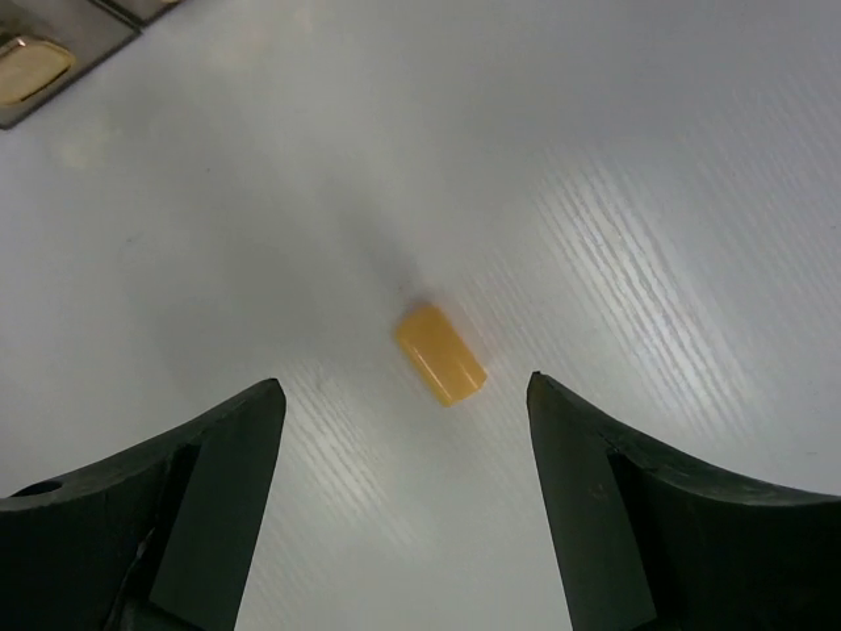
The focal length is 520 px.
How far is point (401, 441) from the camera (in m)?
0.240
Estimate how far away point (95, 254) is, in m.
0.239
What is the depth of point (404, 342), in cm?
22.0
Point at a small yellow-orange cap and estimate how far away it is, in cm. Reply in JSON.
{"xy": [442, 354], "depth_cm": 21.6}
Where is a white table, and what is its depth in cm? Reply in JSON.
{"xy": [631, 158], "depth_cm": 21.3}
